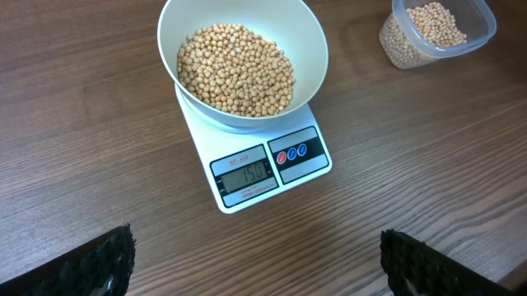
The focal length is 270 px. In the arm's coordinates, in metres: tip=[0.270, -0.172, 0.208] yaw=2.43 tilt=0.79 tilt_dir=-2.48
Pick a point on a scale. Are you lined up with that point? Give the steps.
Scale: pixel (260, 159)
Going straight down, the gripper lands at: (225, 236)
Error right in the image ≈ 0.036 m
Error up in the image ≈ 0.087 m
Image right, in the arm's axes = (cos(yaw), sin(yaw)) = (cos(2.43), sin(2.43)) = (-0.757, 0.653)
Image up, in the arm's axes = (-sin(yaw), cos(yaw)) = (-0.653, -0.757)
Move = error right * image right + error up * image up = 0.036 * (-0.757, 0.653) + 0.087 * (-0.653, -0.757) = (-0.084, -0.042) m
New position = tip + move = (0.270, -0.172) + (-0.084, -0.042) = (0.186, -0.214) m
Length of the move = sqrt((-0.084)^2 + (-0.042)^2) = 0.094 m
Lined up (within 0.02 m)? 0.094 >= 0.02, so no
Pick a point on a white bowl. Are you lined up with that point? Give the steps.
White bowl: pixel (281, 20)
Going straight down, the gripper lands at: (225, 236)
Error right in the image ≈ 0.046 m
Error up in the image ≈ 0.243 m
Image right, in the arm's axes = (cos(yaw), sin(yaw)) = (cos(2.43), sin(2.43)) = (-0.757, 0.653)
Image up, in the arm's axes = (-sin(yaw), cos(yaw)) = (-0.653, -0.757)
Move = error right * image right + error up * image up = 0.046 * (-0.757, 0.653) + 0.243 * (-0.653, -0.757) = (-0.194, -0.154) m
New position = tip + move = (0.270, -0.172) + (-0.194, -0.154) = (0.076, -0.326) m
Length of the move = sqrt((-0.194)^2 + (-0.154)^2) = 0.248 m
Lined up (within 0.02 m)? 0.248 >= 0.02, so no
